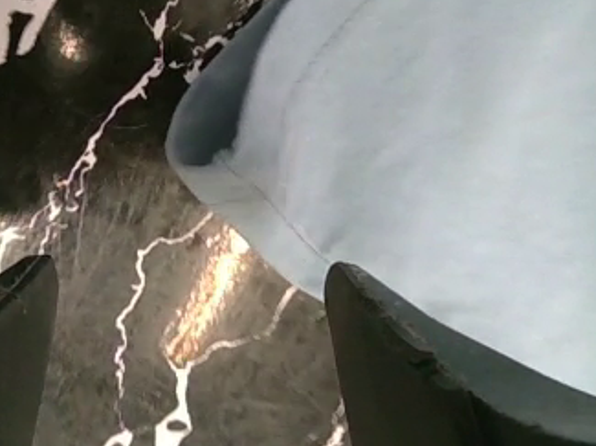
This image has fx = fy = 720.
How much more must the gripper move forward for its fingers to be level with the blue-grey cloth @ 505,101 in metres? -> 0.065 m
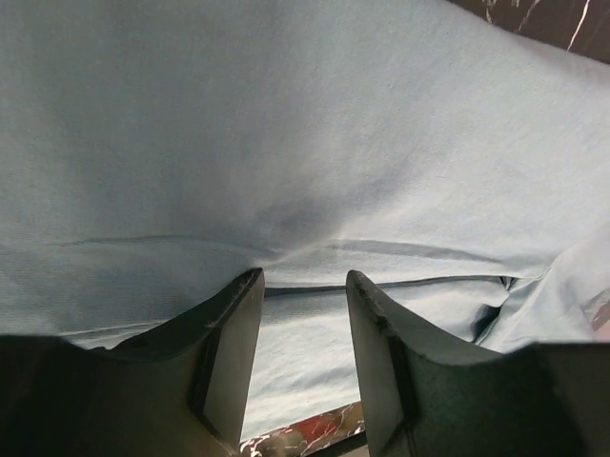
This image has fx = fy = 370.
How much more must the gripper move forward for its fingers to be level with the cloth @ 192,143 in metres? -> 0.006 m
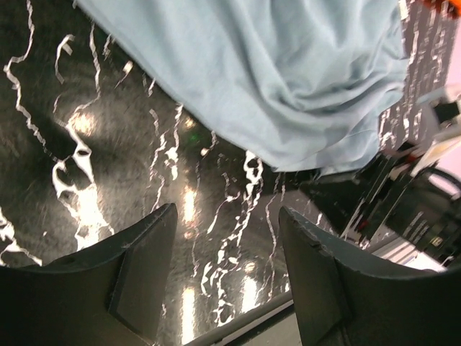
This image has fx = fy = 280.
How much more must the gripper move forward for its fingers to be level with the blue-grey cloth @ 293,79 in metres? -> 0.190 m
